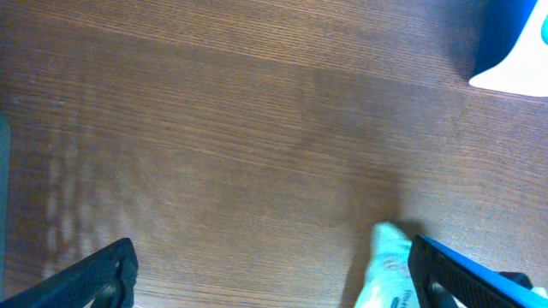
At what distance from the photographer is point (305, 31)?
27.2 centimetres

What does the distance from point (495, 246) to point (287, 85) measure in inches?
10.89

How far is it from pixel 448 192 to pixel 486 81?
11.3 cm

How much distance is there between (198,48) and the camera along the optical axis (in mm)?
275

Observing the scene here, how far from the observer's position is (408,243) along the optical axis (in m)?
0.276

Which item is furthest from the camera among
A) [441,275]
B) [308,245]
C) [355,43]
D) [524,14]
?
[308,245]

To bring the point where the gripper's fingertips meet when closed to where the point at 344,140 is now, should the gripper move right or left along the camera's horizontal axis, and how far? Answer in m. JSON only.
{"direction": "right", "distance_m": 0.071}

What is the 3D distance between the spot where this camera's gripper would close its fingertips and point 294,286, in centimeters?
23.0

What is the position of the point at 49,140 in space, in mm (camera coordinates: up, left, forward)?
(15, 234, 285)

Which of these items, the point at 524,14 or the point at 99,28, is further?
the point at 99,28

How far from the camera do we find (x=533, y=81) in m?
0.240

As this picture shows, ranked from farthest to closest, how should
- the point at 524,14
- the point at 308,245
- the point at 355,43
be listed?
the point at 308,245 > the point at 355,43 > the point at 524,14

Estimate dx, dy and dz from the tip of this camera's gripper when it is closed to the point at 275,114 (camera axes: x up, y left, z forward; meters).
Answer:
(0.075, -0.001, 0.185)

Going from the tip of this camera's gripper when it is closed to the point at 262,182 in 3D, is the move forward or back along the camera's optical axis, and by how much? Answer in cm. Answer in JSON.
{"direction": "forward", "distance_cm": 19.2}

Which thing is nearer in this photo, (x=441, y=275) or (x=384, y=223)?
(x=441, y=275)

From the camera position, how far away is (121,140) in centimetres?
28.5

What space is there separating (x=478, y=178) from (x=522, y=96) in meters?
0.092

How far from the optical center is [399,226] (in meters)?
0.290

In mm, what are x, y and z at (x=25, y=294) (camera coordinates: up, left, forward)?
(-31, 56, 61)

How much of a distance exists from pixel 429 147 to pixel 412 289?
13.9cm

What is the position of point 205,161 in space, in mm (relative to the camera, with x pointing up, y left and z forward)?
(-7, 72, 286)

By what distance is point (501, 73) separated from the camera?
23.4 centimetres

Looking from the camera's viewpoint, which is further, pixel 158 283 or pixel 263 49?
pixel 158 283

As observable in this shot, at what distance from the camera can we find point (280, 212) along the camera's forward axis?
0.290 meters

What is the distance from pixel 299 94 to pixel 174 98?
0.414ft

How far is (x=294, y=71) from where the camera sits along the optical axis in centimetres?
27.6

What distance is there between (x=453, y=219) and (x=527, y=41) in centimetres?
17.3
